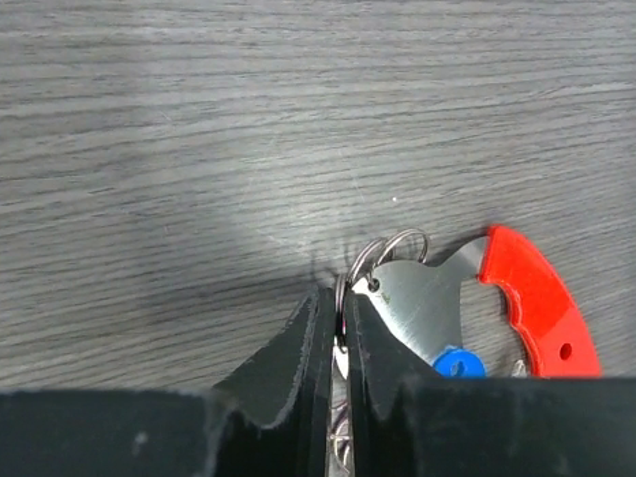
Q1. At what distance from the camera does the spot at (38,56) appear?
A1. The camera is 12 centimetres from the spot at (38,56).

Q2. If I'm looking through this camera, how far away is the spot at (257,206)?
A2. The spot at (257,206) sits about 15 centimetres away.

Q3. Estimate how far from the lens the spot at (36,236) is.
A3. 13 centimetres.

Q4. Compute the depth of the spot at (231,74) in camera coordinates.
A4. That's 14 centimetres.

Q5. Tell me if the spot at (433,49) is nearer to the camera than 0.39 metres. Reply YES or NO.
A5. YES

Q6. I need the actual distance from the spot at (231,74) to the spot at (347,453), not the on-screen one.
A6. approx 12 centimetres

